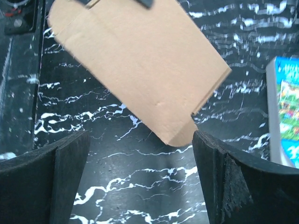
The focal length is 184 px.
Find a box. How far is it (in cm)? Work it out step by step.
Pixel: (140, 61)
Edge pixels: (106, 88), (182, 9)
Size in the image = sqrt((182 - 106)^2 + (88 - 9)^2) = 110 px
True size ≈ 14.0 cm
Depth = focal length * true size / size in the image = 184 * 14.0 / 110 = 23.4 cm
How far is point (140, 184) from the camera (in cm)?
30.1
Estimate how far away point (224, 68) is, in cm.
25.4
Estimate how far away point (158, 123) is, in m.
0.233
